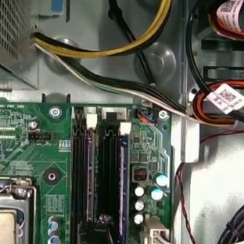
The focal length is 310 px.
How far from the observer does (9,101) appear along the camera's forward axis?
0.205 m

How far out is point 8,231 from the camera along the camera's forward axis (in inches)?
7.76

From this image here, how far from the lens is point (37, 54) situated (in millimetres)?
212

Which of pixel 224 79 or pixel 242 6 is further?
pixel 224 79

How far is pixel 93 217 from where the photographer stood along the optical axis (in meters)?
0.204

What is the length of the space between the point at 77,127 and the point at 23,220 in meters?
0.071

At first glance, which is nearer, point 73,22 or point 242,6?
point 242,6

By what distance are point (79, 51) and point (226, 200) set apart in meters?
0.154

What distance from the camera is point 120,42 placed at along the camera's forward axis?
22.2cm

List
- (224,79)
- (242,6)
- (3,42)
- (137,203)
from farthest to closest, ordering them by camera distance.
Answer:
(224,79), (137,203), (242,6), (3,42)

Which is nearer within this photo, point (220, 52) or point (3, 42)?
point (3, 42)

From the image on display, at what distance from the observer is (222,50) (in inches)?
8.99

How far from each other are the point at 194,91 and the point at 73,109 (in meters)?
0.086

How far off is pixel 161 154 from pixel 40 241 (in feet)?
0.330

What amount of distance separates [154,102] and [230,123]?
4.7 cm

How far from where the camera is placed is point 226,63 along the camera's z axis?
0.229m

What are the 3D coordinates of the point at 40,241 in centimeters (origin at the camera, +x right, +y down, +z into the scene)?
(-5.5, 8.1, 20.6)

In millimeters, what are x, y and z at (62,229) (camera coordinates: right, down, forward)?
(-41, 73, 209)

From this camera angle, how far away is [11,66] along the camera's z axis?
0.121 m

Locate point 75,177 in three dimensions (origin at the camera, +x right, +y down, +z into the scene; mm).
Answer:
(-31, 37, 206)

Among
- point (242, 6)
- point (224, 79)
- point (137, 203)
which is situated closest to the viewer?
point (242, 6)

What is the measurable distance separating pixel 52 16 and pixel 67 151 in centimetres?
9.6

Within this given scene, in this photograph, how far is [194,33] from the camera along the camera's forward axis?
0.226 metres
